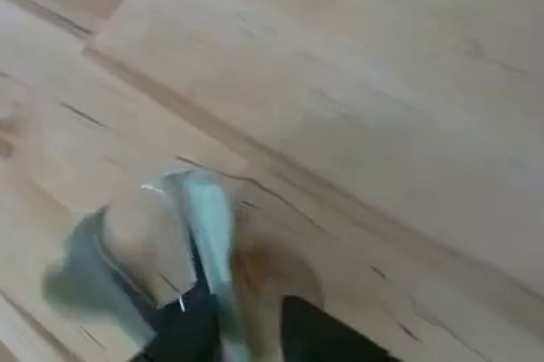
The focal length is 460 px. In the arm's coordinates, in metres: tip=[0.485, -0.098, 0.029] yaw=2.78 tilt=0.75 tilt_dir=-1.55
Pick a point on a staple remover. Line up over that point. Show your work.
Staple remover: pixel (213, 241)
Where the gripper would land: (269, 334)
Gap right in the image: about -0.013 m
Gap up in the image: about 0.026 m
Image right, in the arm's axes = (cos(yaw), sin(yaw)) = (cos(2.78), sin(2.78)) = (-0.935, 0.354)
Image up, in the arm's axes = (-sin(yaw), cos(yaw)) = (-0.354, -0.935)
Move = gap right * image right + gap up * image up = -0.013 * (-0.935, 0.354) + 0.026 * (-0.354, -0.935) = (0.003, -0.029) m
Goal = tip + move = (0.485, -0.098) + (0.003, -0.029) = (0.488, -0.127) m
Length of the move = sqrt(0.003^2 + (-0.029)^2) = 0.029 m
Lined up to begin with (within 0.02 m)? 0.029 >= 0.02, so no
